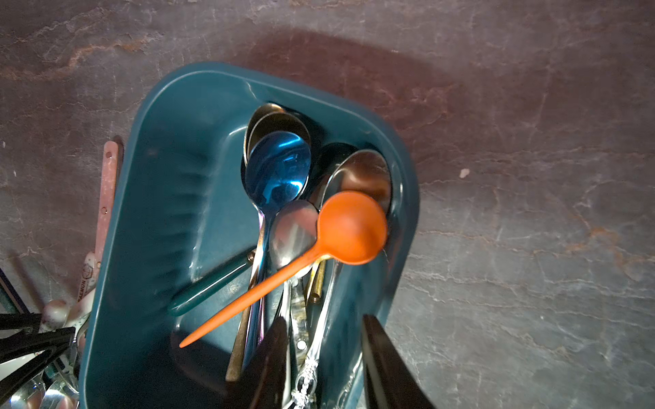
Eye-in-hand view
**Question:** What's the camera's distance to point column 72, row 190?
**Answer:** Point column 72, row 190 sits about 22.0 centimetres away.

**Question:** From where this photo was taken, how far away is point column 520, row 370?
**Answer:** It's 17.0 centimetres away.

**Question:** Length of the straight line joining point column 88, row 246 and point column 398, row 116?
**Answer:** About 30.4 centimetres.

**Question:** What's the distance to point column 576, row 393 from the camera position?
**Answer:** Looks like 16.5 centimetres.

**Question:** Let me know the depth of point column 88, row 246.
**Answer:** Estimated at 22.1 centimetres.

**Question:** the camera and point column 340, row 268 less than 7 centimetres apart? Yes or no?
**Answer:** no

